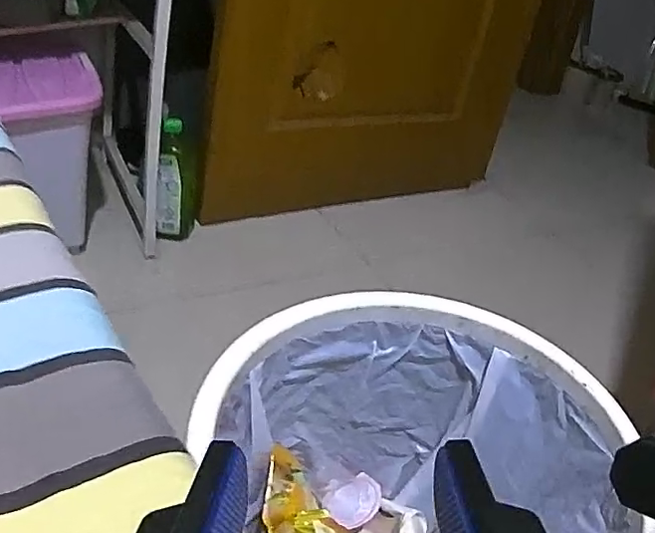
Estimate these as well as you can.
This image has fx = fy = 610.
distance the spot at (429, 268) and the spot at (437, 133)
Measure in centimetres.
Around 37.4 centimetres, point to point.
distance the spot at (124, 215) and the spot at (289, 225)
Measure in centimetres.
Around 35.0 centimetres, point to point.
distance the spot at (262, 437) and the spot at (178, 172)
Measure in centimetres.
Around 82.7 centimetres, point to point.
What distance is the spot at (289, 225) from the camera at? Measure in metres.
About 1.310 metres from the camera.
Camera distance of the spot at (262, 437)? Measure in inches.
Depth: 13.7 inches.
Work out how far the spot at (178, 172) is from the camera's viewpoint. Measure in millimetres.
It's roughly 1093 millimetres from the lens.
